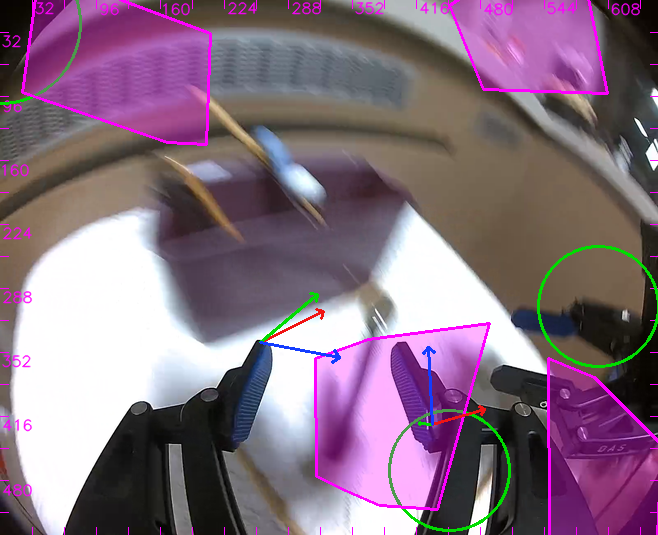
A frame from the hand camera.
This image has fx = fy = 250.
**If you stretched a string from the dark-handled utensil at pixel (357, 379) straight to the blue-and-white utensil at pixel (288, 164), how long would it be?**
0.169 m

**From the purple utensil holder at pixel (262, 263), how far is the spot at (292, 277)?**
0.029 m

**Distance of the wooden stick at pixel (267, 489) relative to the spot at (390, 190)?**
0.244 m

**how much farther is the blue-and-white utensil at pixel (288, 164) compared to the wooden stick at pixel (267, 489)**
0.050 m

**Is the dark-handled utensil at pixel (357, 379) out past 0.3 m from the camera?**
no

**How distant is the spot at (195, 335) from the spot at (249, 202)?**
0.113 m

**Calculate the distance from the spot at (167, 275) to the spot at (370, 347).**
0.202 m

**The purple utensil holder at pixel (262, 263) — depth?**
0.143 m

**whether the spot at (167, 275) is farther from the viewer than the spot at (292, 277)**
yes

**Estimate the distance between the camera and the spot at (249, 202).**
0.184 m

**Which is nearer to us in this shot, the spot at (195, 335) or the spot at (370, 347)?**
the spot at (195, 335)

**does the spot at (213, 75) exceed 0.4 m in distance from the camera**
no

